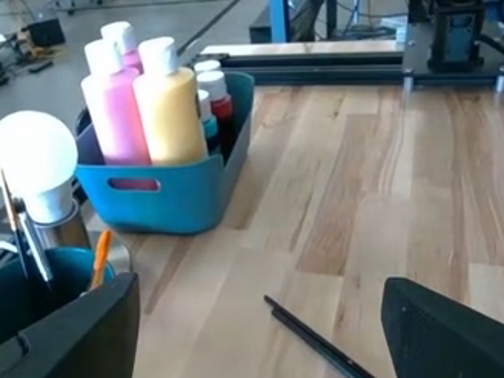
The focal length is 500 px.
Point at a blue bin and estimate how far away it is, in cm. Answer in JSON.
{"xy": [180, 208], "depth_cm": 42.6}
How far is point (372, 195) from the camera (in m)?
0.459
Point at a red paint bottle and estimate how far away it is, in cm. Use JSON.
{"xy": [211, 80], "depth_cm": 48.1}
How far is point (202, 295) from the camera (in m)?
0.386
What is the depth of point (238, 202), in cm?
48.2
